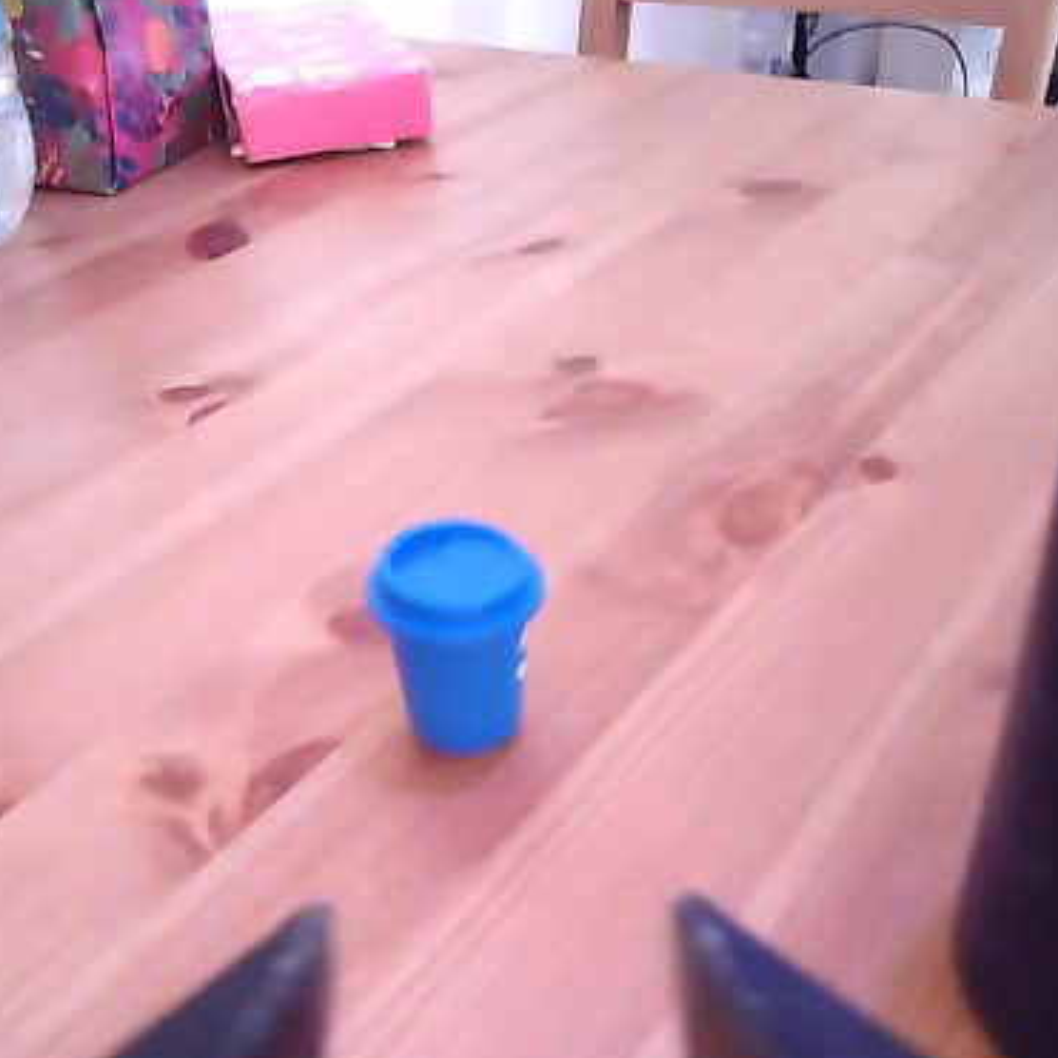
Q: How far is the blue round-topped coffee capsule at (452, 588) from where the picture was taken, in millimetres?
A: ~256 millimetres
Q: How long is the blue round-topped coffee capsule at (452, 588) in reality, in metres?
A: ~0.048 metres
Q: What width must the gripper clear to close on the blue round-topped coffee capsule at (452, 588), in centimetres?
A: ~3.0 centimetres
